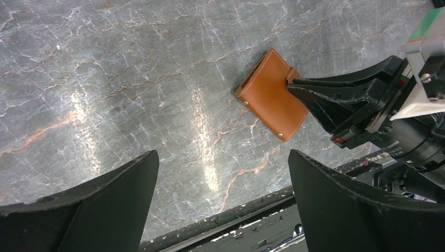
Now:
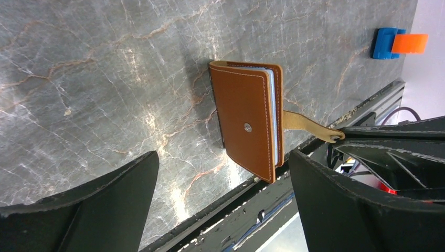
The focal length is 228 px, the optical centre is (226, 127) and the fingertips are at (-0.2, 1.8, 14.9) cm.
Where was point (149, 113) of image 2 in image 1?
[210, 113]
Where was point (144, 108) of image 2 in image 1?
[207, 110]
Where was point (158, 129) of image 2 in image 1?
[215, 127]
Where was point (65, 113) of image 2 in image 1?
[159, 105]
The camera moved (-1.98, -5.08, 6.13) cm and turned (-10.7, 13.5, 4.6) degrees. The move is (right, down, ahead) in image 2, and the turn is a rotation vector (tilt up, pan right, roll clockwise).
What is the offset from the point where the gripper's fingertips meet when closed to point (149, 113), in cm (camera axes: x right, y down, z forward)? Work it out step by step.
In image 1: (210, 113)
Lens distortion: small
Corrected for the turn = (210, 113) rotated by (10.7, -13.5, -4.6) degrees = (150, 71)
Shift in y = 71 − 113 = -42 px
Pixels from centre = 71 − 127 = -56 px
Depth = (focal length × move down − pixels from centre × move ahead) ÷ shift = (228 × (-5.08) − (-56) × 6.13) ÷ (-42) = (-1158.24 − (-343.28)) ÷ (-42) = -814.96 ÷ (-42) = 19.4 cm
Right of the camera = (x − centre x) × depth ÷ focal length = (149 − 226) × 19.4 ÷ 228 = -6.6 cm
Down from the camera = (y − centre y) × depth ÷ focal length = (113 − 127) × 19.4 ÷ 228 = -1.2 cm
From the fingertips = (right, down, depth) − fingertips = (-6.6, -1.2, 19.4) − (-0.2, 1.8, 14.9) = (-6.4, -3.0, 4.5) cm
Between the fingers? no
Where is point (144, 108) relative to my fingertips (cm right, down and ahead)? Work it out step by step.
In image 1: (207, 110)
Lens distortion: small
Corrected for the turn = (207, 110) rotated by (10.7, -13.5, -4.6) degrees = (146, 68)
Shift in y = 68 − 108 = -40 px
Pixels from centre = 68 − 127 = -59 px
Depth = (focal length × move down − pixels from centre × move ahead) ÷ shift = (228 × (-5.08) − (-59) × 6.13) ÷ (-40) = (-1158.24 − (-361.67)) ÷ (-40) = -796.57 ÷ (-40) = 19.9 cm
Right of the camera = (x − centre x) × depth ÷ focal length = (144 − 226) × 19.9 ÷ 228 = -7.2 cm
Down from the camera = (y − centre y) × depth ÷ focal length = (108 − 127) × 19.9 ÷ 228 = -1.7 cm
From the fingertips = (right, down, depth) − fingertips = (-7.2, -1.7, 19.9) − (-0.2, 1.8, 14.9) = (-7.0, -3.5, 5.0) cm
Between the fingers? no
